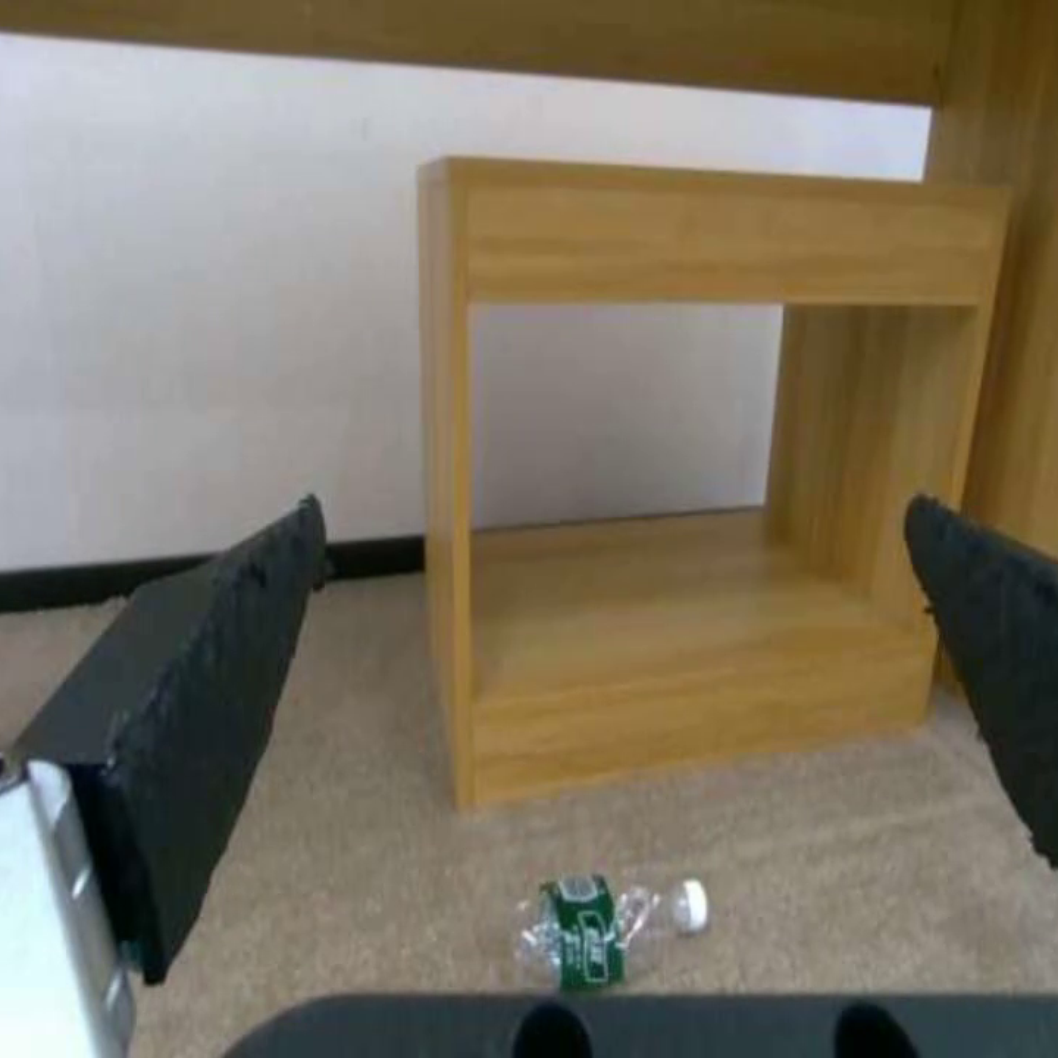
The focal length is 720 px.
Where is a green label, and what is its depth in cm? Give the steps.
Pixel: (591, 957)
Edge pixels: (561, 937), (614, 926)
Apparent size = sqrt((614 - 561)^2 + (937 - 926)^2) = 54 px
Real size ≈ 4.4 cm
Distance = focal length * real size / apparent size = 720 * 4.4 / 54 = 58.7 cm
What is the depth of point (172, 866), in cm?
8.2
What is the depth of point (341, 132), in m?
0.944
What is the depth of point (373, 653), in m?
0.927
